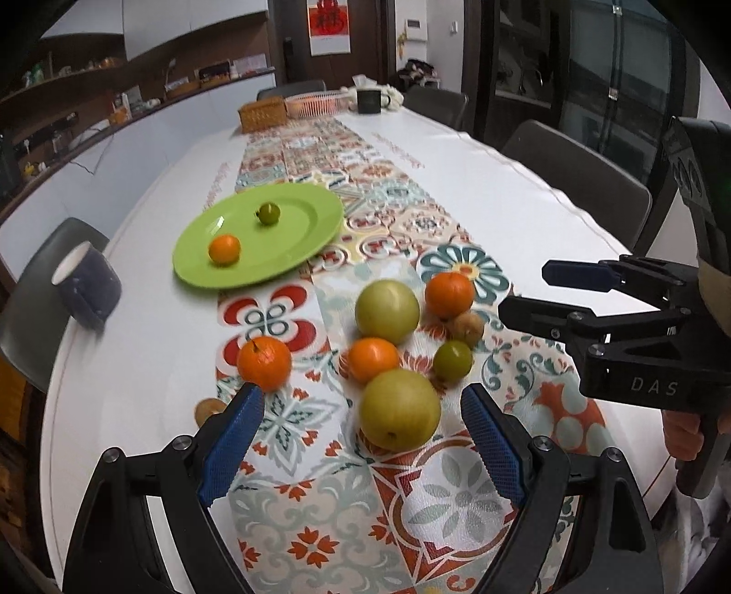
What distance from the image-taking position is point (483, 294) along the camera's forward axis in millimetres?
248

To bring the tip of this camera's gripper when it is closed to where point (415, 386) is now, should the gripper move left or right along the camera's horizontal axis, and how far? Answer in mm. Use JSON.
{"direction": "right", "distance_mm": 30}

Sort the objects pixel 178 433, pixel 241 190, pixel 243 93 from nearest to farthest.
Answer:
pixel 178 433 < pixel 241 190 < pixel 243 93

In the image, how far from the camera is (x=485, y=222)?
12.94 inches

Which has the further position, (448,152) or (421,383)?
(448,152)

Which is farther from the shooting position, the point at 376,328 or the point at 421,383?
the point at 376,328

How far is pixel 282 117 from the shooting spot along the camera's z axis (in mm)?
757

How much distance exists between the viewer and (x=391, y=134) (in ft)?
2.00

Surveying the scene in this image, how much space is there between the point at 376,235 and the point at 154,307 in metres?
0.27

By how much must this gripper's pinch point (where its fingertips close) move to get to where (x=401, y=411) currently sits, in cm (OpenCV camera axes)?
(2.1, 1.9, 1.0)

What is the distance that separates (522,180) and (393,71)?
6.858ft

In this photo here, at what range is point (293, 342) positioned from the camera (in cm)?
22.2

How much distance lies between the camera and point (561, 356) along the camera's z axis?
0.654 feet

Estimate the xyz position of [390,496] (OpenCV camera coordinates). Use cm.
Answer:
(1.7, 11.5, 14.5)

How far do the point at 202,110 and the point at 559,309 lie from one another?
2.14 metres

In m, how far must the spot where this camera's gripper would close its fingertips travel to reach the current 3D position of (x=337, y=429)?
0.07

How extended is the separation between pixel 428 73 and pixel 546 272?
228.6 cm

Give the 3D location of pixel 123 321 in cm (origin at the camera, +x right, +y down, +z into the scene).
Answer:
(-28.4, 1.4, 24.4)

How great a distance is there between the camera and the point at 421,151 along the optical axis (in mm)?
516

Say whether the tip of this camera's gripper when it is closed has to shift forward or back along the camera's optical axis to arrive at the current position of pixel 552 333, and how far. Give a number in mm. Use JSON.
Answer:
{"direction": "back", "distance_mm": 22}

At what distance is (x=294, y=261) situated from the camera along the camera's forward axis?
0.846ft

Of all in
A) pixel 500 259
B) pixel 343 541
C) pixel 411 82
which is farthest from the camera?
pixel 411 82

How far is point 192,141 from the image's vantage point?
1.43 metres

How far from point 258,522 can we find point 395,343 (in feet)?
0.52

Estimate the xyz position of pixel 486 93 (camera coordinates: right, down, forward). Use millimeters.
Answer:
(870, -1520, 1389)

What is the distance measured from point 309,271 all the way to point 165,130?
6.662ft

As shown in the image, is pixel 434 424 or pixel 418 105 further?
pixel 418 105
